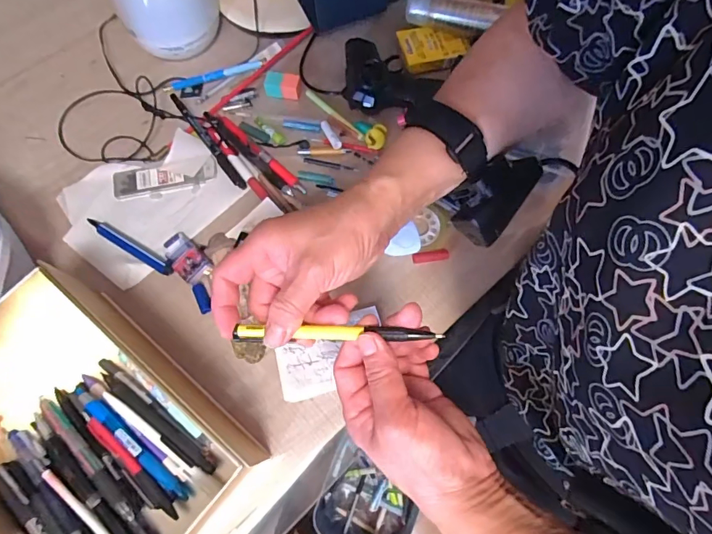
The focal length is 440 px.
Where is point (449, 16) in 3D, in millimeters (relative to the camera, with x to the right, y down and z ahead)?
(113, -303, 536)

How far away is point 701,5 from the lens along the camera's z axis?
17.3cm

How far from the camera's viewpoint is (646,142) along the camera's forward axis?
0.17 m

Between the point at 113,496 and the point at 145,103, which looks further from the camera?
the point at 145,103

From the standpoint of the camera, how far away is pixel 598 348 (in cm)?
19.6

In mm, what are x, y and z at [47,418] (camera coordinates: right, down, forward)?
(-281, 138, 404)

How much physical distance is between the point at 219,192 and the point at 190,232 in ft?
0.18

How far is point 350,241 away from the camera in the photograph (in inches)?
10.96

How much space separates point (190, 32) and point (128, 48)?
8.9cm

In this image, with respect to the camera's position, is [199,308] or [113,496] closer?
[113,496]

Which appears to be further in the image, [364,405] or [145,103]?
[145,103]

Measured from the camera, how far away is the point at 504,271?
47.1 cm

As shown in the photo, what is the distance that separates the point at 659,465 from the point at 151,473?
0.38 m

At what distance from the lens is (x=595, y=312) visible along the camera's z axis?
7.71 inches

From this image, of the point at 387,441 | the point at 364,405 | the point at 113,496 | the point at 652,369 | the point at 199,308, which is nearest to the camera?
the point at 652,369

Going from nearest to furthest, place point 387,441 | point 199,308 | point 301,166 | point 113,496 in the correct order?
point 387,441 < point 113,496 < point 199,308 < point 301,166

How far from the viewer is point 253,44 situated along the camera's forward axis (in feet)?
1.88

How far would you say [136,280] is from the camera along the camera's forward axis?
46.0 centimetres

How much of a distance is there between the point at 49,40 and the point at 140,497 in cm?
54.6

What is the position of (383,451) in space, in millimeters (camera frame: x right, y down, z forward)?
(16, 108, 260)

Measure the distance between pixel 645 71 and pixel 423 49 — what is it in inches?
15.75

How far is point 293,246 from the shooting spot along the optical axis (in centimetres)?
27.7
